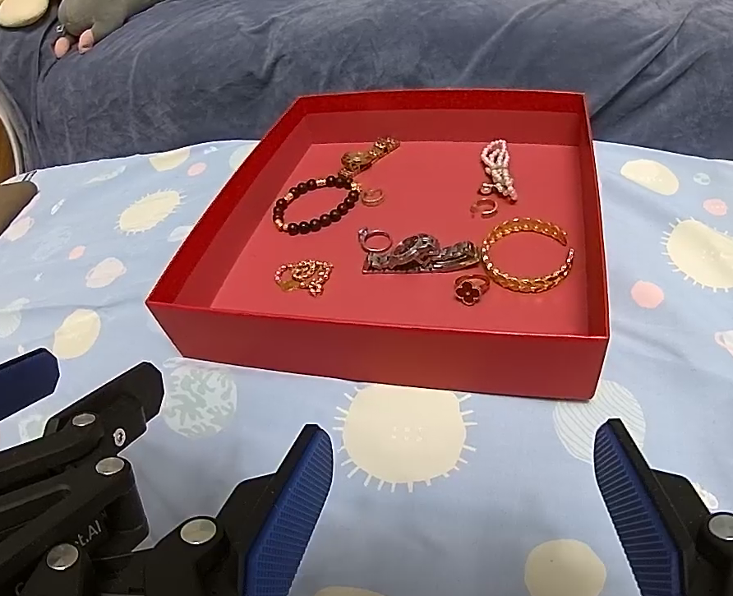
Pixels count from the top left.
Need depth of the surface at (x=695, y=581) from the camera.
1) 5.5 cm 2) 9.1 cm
1
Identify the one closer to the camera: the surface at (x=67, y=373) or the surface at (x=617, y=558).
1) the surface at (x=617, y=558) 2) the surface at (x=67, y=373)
1
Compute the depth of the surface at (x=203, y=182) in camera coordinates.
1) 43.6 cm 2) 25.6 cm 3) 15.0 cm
1
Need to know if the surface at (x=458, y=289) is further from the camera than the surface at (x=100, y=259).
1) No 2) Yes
1
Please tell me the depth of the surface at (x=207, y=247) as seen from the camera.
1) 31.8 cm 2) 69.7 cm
1
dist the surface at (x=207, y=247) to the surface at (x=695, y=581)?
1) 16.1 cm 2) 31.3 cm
2
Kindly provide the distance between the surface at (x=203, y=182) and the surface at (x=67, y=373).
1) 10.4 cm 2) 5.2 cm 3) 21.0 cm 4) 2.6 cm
3
